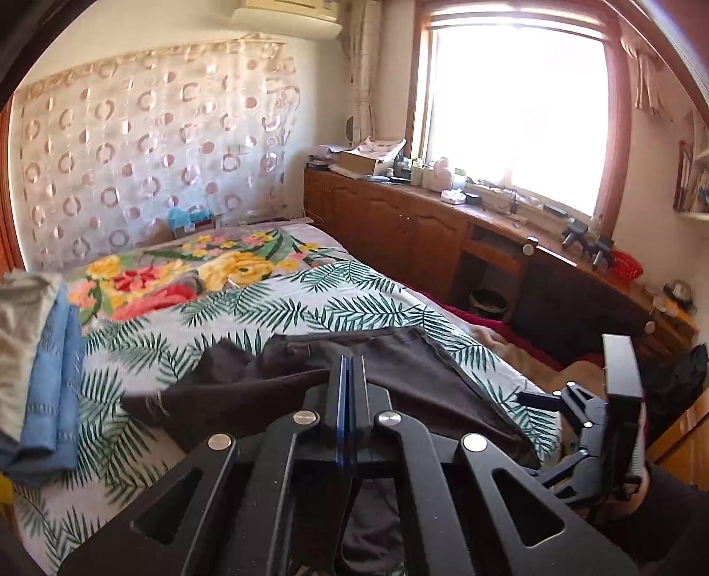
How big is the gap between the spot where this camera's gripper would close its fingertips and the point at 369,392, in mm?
34

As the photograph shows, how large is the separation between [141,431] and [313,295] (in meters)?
0.314

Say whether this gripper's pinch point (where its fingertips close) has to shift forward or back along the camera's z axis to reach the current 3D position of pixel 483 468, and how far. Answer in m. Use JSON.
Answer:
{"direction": "back", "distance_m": 0.076}

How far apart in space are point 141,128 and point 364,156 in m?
1.568

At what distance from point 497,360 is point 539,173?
1.536m

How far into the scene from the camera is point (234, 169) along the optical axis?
1738 millimetres

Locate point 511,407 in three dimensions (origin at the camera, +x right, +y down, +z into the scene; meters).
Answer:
(0.194, 0.131, 0.264)

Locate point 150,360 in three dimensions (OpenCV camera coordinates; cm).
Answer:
(-24.5, 7.8, 27.1)

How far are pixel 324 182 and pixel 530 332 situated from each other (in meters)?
1.732

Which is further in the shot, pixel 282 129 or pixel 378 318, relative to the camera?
pixel 282 129

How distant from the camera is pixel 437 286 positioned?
4.887 feet

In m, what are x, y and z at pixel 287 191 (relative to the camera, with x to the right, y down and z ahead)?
(-0.490, -0.866, 2.076)

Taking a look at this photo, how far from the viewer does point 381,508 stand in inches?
6.69

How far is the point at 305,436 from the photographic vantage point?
0.072 metres

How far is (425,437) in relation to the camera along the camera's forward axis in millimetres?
68

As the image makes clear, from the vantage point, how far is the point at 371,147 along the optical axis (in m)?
1.787

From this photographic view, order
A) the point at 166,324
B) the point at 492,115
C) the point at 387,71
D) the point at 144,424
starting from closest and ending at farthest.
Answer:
the point at 144,424 < the point at 166,324 < the point at 492,115 < the point at 387,71

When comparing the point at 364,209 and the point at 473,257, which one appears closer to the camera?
the point at 473,257

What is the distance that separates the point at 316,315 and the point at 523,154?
166.9 cm

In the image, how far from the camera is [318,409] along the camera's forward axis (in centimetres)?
8.7

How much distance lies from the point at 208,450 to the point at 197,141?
2.068 metres

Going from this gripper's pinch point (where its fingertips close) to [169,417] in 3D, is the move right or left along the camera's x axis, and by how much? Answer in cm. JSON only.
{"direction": "left", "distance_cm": 17.4}

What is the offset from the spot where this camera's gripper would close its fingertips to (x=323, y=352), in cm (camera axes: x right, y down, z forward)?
(-2.7, 2.7, 17.4)

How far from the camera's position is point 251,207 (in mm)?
1953

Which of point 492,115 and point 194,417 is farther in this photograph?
point 492,115

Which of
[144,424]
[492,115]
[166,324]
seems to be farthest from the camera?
[492,115]

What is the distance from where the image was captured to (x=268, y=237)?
127.6 centimetres
